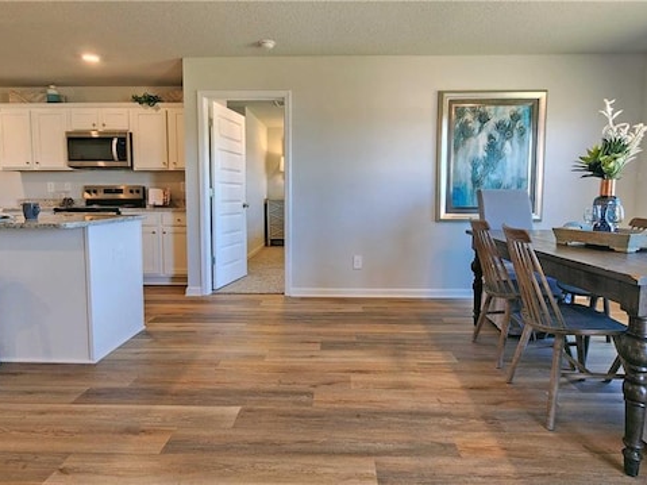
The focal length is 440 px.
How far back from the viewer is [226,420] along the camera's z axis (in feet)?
6.45

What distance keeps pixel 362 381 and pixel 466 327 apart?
1300 millimetres

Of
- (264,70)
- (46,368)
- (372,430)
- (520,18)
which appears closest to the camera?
(372,430)

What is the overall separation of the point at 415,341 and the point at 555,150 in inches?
97.9

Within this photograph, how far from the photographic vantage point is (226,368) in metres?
2.57

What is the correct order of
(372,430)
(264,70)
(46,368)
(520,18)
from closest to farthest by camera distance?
(372,430)
(46,368)
(520,18)
(264,70)

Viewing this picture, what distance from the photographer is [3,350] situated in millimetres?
2646

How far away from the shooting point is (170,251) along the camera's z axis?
193 inches

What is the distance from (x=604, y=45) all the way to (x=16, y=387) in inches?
195

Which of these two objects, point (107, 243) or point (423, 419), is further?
point (107, 243)

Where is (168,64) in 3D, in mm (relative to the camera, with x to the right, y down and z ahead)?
(-1534, -1766, 4406)

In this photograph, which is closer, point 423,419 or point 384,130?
point 423,419

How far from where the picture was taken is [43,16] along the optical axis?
10.7ft

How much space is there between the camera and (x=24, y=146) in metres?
4.99

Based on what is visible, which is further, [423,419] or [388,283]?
[388,283]

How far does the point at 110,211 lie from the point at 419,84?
3489 millimetres

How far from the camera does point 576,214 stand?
166 inches

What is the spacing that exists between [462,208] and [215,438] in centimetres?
322

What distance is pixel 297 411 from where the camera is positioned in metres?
2.05

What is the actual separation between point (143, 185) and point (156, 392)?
355 centimetres

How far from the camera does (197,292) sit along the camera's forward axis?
175 inches

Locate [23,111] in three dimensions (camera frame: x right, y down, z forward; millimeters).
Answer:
(-3314, -1449, 4961)

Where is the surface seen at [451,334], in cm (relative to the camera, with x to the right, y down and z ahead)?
(93, 66, 316)
